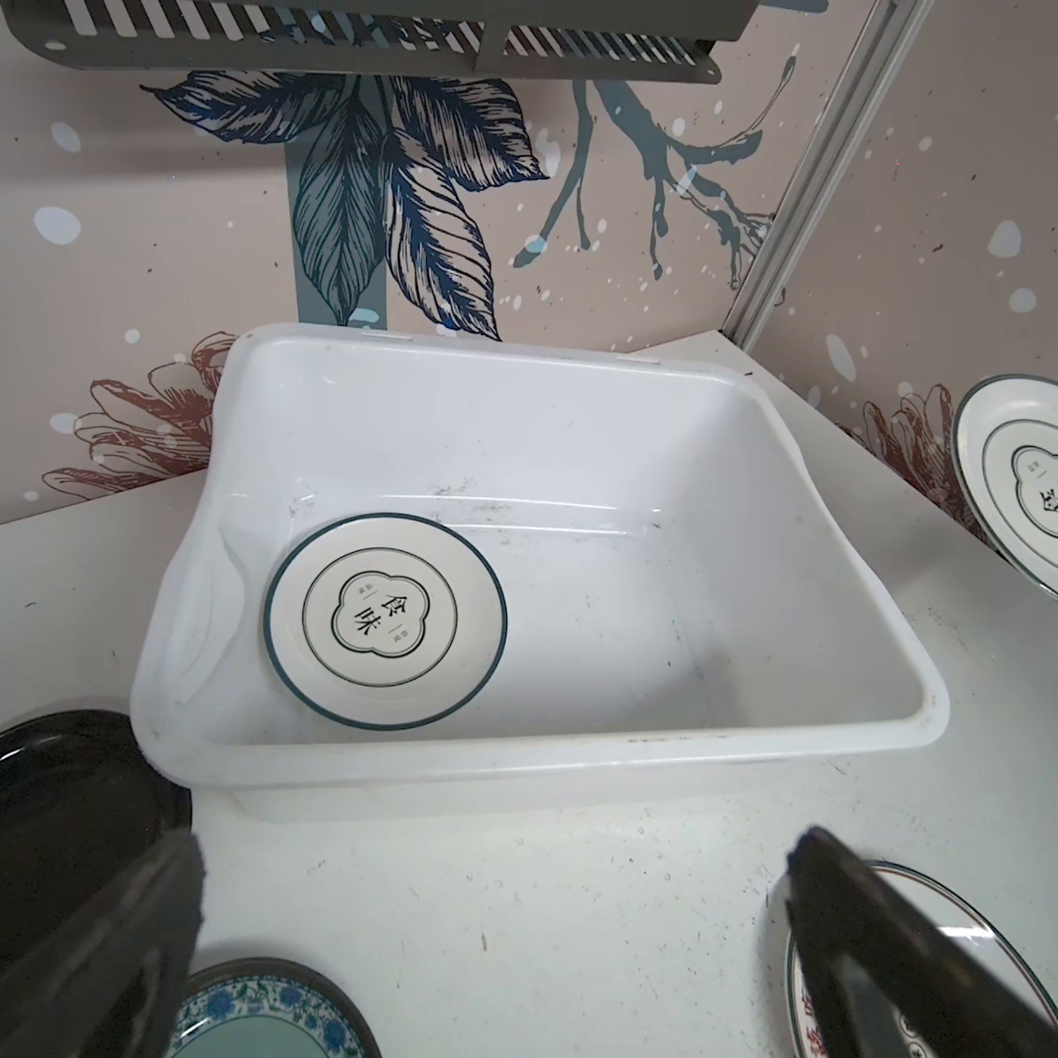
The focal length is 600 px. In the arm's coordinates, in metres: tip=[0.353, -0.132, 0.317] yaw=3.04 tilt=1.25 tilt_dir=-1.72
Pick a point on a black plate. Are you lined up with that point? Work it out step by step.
Black plate: pixel (53, 802)
Where the gripper would land, going straight down: below the picture
Offset right in the picture ~ -0.211 m
Offset up in the picture ~ 0.105 m
Picture right, in the arm's axes = (cos(yaw), sin(yaw)) = (cos(3.04), sin(3.04)) = (-0.995, 0.101)
Picture up, in the arm's axes = (-sin(yaw), cos(yaw)) = (-0.101, -0.995)
Move = offset right * picture right + offset up * picture up = -0.211 * (-0.995, 0.101) + 0.105 * (-0.101, -0.995) = (0.199, -0.126) m
New position = tip + move = (0.353, -0.132) + (0.199, -0.126) = (0.552, -0.258) m
Length of the move = sqrt(0.199**2 + (-0.126)**2) = 0.236 m
Lined up (within 0.02 m)? 0.236 >= 0.02, so no
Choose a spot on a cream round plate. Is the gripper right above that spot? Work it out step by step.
Cream round plate: pixel (383, 611)
Where the gripper would land, going straight down: below the picture
Offset right in the picture ~ -0.038 m
Offset up in the picture ~ 0.247 m
Picture right, in the arm's axes = (cos(yaw), sin(yaw)) = (cos(3.04), sin(3.04)) = (-0.995, 0.101)
Picture up, in the arm's axes = (-sin(yaw), cos(yaw)) = (-0.101, -0.995)
Move = offset right * picture right + offset up * picture up = -0.038 * (-0.995, 0.101) + 0.247 * (-0.101, -0.995) = (0.013, -0.250) m
New position = tip + move = (0.353, -0.132) + (0.013, -0.250) = (0.366, -0.382) m
Length of the move = sqrt(0.013**2 + (-0.250)**2) = 0.250 m
Lined up (within 0.02 m)? 0.250 >= 0.02, so no
